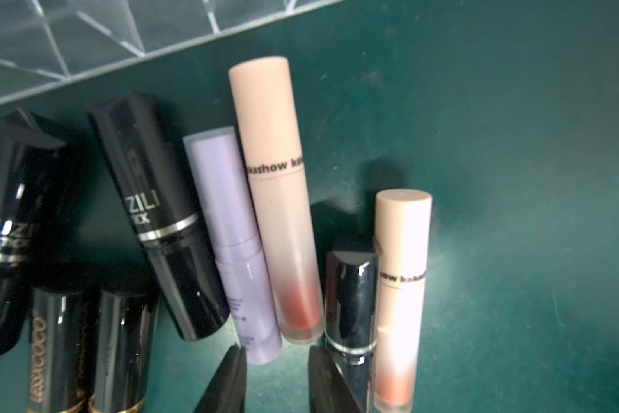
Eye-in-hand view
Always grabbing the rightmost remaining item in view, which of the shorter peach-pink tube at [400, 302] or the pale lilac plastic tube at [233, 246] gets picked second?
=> The pale lilac plastic tube.
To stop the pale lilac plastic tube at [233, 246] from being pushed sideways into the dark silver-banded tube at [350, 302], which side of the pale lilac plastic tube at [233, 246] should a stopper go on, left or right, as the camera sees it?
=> Right.
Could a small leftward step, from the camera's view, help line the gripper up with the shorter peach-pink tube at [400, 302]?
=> No.
